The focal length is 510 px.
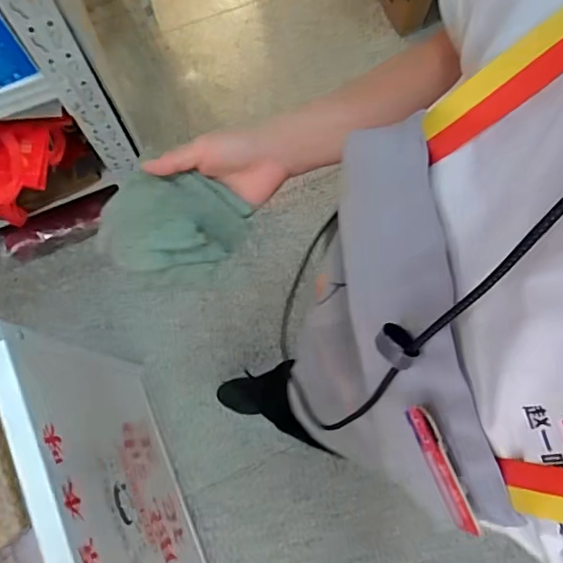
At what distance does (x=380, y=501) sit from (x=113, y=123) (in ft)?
3.488

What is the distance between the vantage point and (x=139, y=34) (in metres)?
1.422

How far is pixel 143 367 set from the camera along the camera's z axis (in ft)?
4.148

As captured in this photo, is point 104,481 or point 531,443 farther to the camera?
point 104,481

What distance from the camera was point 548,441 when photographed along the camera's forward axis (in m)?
0.241

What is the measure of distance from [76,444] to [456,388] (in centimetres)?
113.2

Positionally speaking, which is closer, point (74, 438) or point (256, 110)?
point (74, 438)

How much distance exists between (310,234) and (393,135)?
1.078m

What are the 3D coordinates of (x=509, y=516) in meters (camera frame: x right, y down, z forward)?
(0.118, 0.121, 0.262)

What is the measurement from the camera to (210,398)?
1.281 m

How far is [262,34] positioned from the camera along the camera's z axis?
1406 millimetres

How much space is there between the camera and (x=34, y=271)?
133.2 centimetres

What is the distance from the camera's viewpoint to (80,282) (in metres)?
1.354

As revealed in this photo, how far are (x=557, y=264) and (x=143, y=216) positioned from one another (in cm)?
33.0

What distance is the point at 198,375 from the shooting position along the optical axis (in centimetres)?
128.5

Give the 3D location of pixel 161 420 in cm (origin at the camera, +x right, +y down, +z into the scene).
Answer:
(-29.6, 34.3, 125.6)

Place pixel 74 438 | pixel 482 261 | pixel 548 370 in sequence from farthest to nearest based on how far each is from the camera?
pixel 74 438
pixel 482 261
pixel 548 370

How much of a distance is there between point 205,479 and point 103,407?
30.1 cm

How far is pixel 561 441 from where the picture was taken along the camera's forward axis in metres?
0.237

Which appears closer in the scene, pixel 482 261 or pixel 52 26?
pixel 482 261

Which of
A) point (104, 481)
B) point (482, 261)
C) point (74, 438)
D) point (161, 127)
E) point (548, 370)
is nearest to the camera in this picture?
point (548, 370)

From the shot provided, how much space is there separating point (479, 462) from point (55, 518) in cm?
55.1

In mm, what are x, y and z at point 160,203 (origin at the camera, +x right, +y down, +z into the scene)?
(-105, -67, 443)
